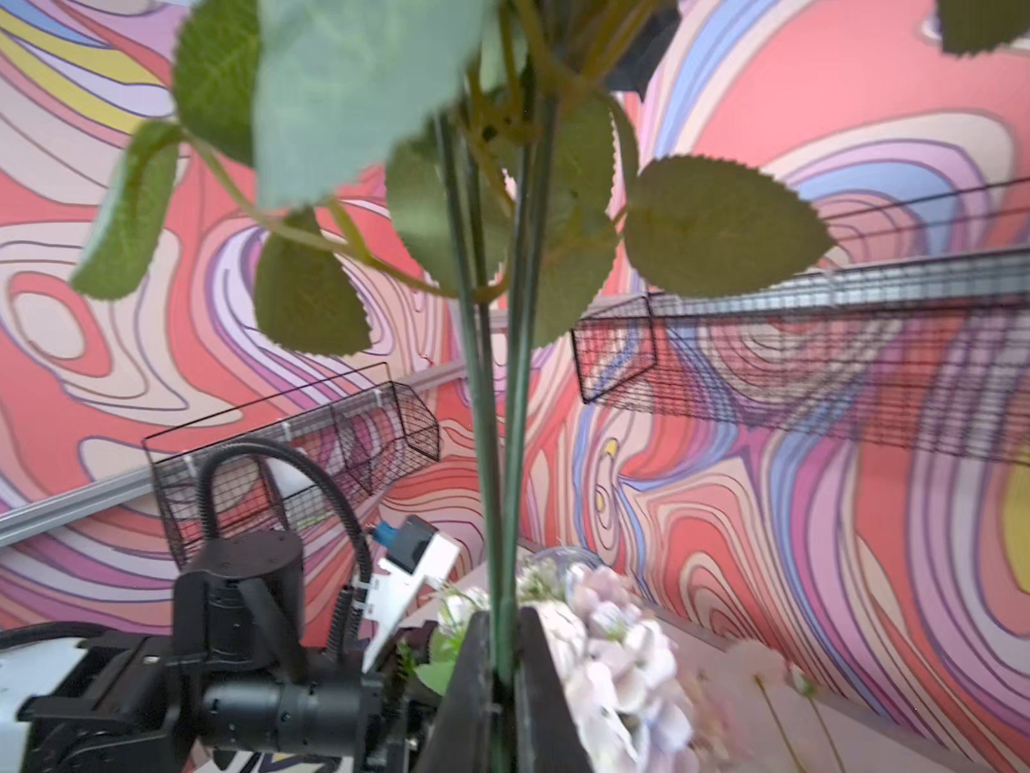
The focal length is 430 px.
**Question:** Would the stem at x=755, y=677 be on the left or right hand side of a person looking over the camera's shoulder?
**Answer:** right

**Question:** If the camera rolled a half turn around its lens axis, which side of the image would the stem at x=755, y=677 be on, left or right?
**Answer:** left

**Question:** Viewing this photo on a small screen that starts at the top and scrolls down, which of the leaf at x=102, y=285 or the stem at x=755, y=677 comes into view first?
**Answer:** the leaf

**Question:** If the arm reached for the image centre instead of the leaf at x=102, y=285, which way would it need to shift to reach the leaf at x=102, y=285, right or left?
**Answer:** left

